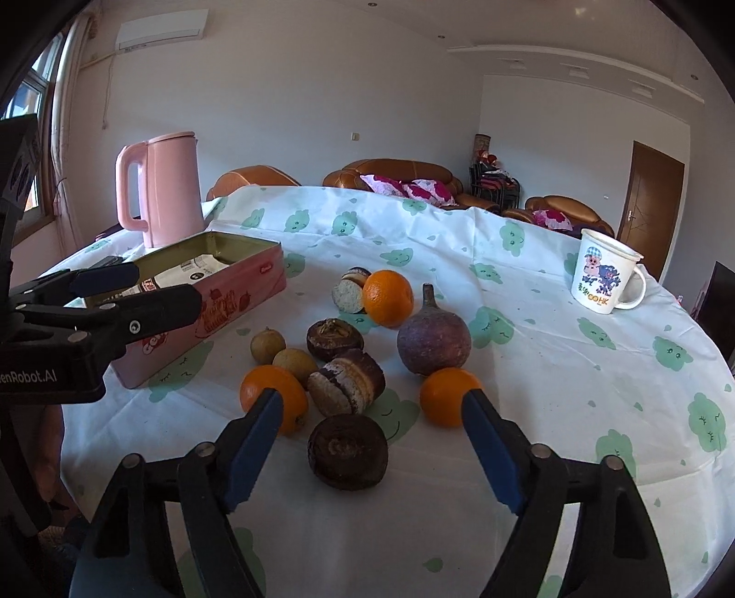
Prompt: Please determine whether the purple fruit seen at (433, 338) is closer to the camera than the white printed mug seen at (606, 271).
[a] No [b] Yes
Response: [b]

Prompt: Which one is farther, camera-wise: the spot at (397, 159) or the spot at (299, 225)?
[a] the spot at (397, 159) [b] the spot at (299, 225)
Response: [a]

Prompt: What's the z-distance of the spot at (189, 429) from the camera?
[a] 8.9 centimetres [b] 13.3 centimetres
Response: [b]

